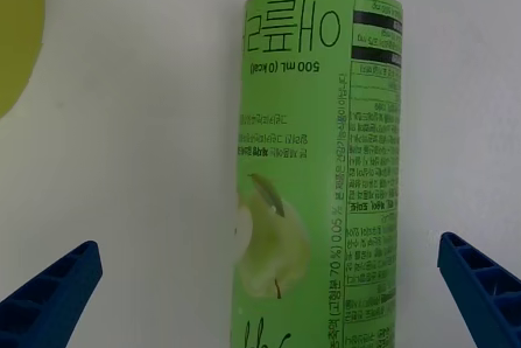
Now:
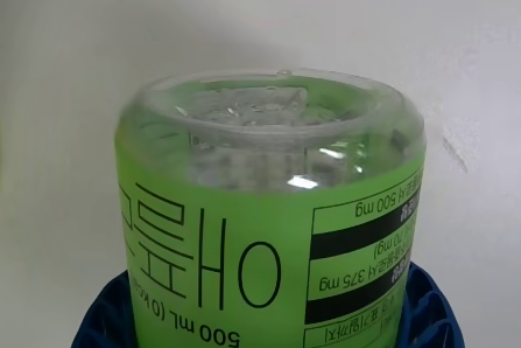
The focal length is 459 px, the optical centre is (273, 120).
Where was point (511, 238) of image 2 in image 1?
out of view
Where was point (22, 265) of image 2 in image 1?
[51, 150]
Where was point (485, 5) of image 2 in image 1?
out of view
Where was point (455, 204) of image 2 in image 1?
[483, 97]
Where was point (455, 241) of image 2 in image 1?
[483, 132]
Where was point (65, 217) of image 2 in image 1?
[103, 102]
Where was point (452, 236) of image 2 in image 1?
[481, 127]
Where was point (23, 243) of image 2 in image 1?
[56, 128]
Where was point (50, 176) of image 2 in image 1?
[94, 62]
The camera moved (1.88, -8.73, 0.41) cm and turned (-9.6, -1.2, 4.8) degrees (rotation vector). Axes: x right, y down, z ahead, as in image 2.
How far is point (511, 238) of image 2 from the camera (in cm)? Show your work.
Match in image 1: out of view, so can't triangulate
Depth by eye ≈ 19.1 cm
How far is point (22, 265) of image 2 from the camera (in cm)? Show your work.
Match in image 1: (51, 150)
Lens distortion: small
Without the rotation = (51, 150) rotated by (9.6, 1.2, -4.8) degrees = (63, 91)
Disparity in y = 91 - 265 = -174 px
Pixels from centre = 91 - 120 = -29 px
Depth = (focal length · move down - pixels from centre · move ahead) / disparity = (459 · (-8.73) - (-29) · 0.41) / (-174) = (-4007.07 - (-11.89)) / (-174) = -3995.18 / (-174) = 23.0 cm
